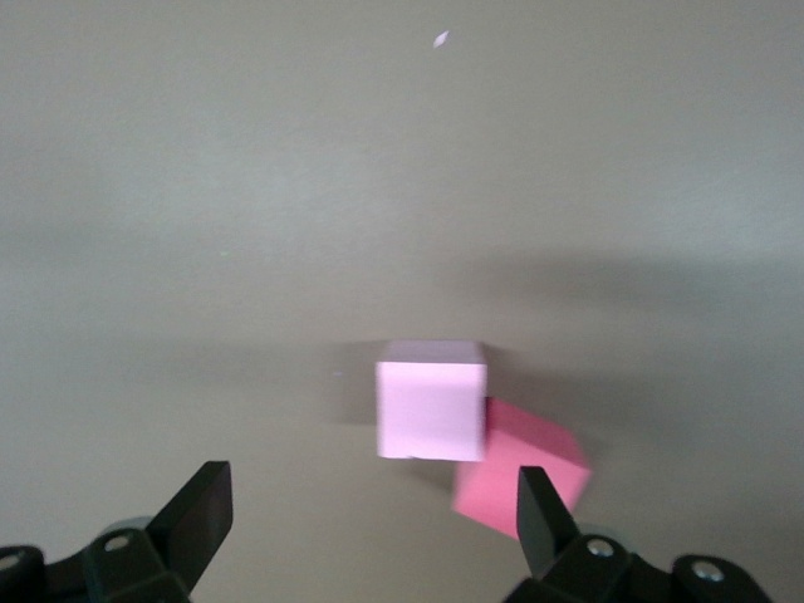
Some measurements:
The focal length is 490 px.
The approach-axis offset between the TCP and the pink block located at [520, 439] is 12.2 cm.
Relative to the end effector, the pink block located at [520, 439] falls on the right.
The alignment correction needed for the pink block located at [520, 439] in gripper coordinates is 7.8 cm right and 2.7 cm down.
